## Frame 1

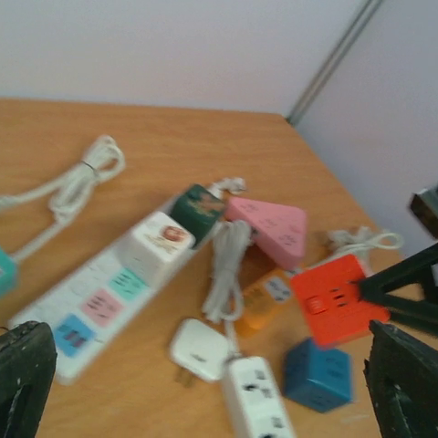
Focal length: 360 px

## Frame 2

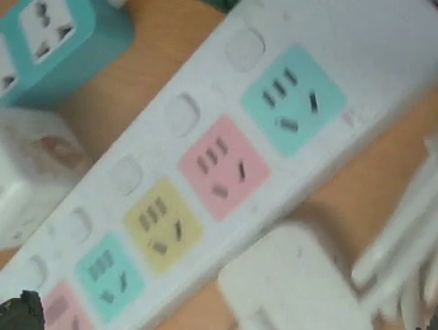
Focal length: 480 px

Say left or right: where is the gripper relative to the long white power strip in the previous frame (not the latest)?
Right
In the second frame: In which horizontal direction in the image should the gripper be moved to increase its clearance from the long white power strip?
Left
